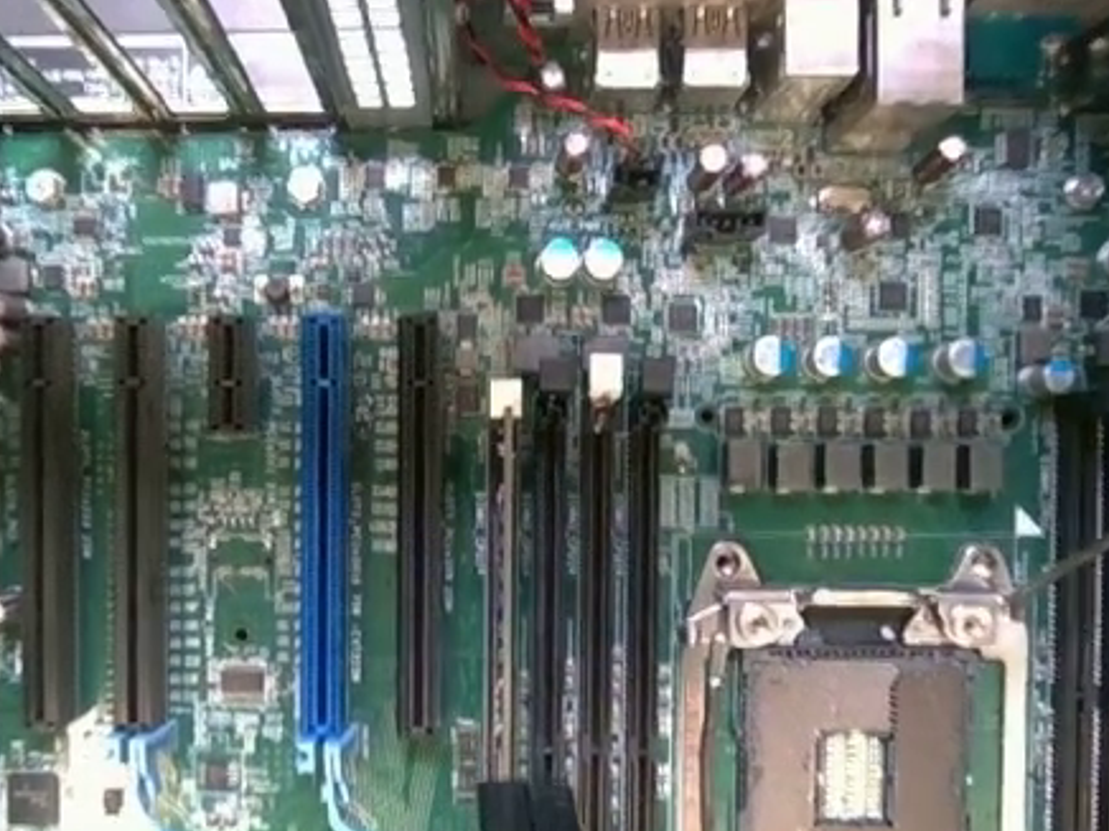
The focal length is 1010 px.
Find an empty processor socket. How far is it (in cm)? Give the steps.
Location: (858, 766)
Endpoints: (677, 728), (1028, 728)
Span in the image = 1028 - 677 = 351 px
Real span: about 7.7 cm
Distance from the camera = focal length * real span / span in the image = 1010 * 7.7 / 351 = 22.2 cm
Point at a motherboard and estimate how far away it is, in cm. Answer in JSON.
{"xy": [250, 626], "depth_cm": 22.3}
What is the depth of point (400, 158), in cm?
22.1
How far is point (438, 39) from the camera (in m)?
0.180
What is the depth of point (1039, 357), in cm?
21.6
